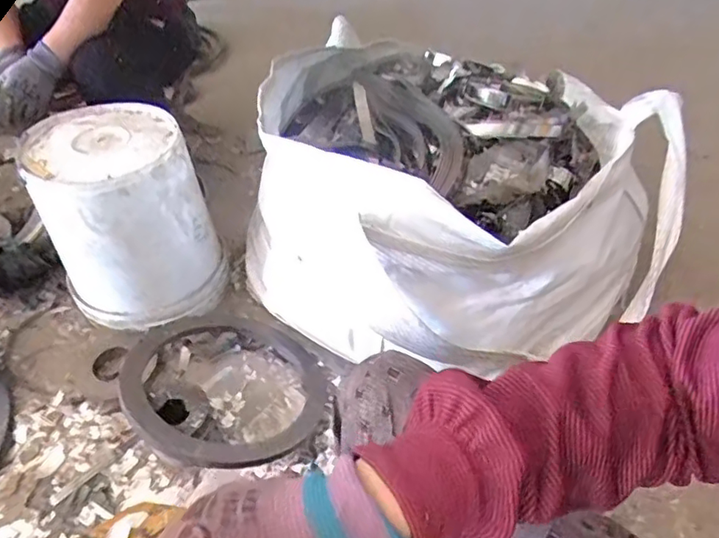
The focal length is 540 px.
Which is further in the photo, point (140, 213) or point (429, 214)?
point (140, 213)

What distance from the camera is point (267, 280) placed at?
1.12 metres

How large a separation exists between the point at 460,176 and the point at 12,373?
35.92 inches

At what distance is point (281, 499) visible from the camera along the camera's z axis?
24.7 centimetres

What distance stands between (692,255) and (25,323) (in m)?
1.47

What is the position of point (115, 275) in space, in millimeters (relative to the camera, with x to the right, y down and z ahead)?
(-446, 13, 1011)

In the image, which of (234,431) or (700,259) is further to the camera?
(700,259)

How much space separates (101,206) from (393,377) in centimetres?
62.2

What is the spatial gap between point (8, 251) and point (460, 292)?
3.220 ft

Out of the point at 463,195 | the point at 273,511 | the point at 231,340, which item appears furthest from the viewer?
the point at 231,340

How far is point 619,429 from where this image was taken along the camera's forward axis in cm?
27.7

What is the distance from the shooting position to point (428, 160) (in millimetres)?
888

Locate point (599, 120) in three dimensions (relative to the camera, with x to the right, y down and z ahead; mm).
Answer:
(446, -275, 999)

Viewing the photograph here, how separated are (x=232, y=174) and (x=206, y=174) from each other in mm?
94

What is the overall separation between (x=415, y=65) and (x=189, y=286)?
2.108 feet

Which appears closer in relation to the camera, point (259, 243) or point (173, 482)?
point (173, 482)

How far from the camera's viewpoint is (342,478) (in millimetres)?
242

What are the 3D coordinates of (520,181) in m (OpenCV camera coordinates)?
(0.264, -0.144, 0.883)

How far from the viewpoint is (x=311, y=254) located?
3.109 ft

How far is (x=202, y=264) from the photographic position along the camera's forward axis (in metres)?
1.07

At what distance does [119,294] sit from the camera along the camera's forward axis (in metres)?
1.04

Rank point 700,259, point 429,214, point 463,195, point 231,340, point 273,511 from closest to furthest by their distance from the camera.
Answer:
point 273,511, point 429,214, point 463,195, point 231,340, point 700,259

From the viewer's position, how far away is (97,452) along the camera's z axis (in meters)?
0.95
